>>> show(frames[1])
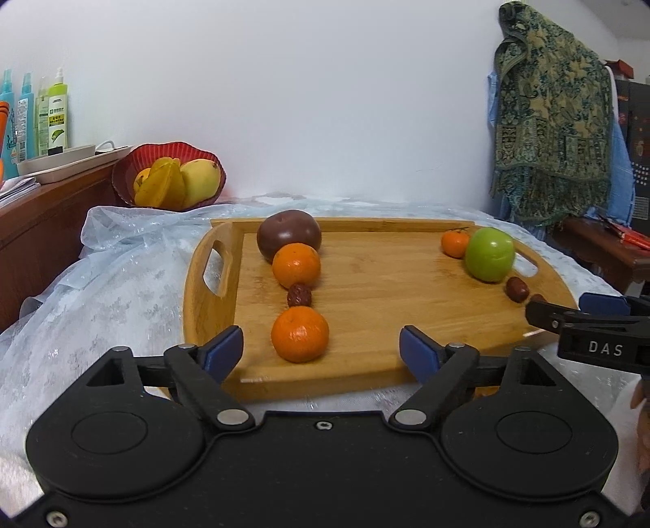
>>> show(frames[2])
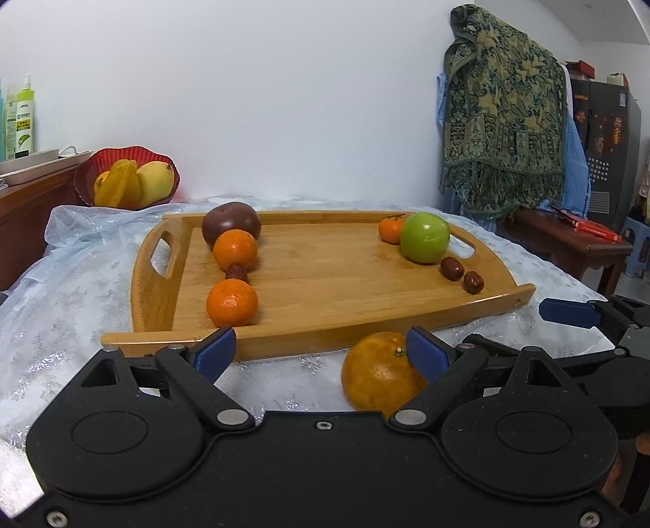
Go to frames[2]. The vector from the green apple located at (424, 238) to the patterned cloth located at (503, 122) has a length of 69.4 cm.
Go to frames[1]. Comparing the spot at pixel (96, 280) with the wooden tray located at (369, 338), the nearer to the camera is the wooden tray located at (369, 338).
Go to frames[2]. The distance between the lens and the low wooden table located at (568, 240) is 55.8 cm.
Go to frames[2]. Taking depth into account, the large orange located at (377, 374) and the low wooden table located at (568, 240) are 70.2 cm apart.
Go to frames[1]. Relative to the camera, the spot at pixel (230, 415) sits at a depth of 6.1 cm.
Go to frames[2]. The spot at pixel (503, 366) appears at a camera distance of 8.3 cm.
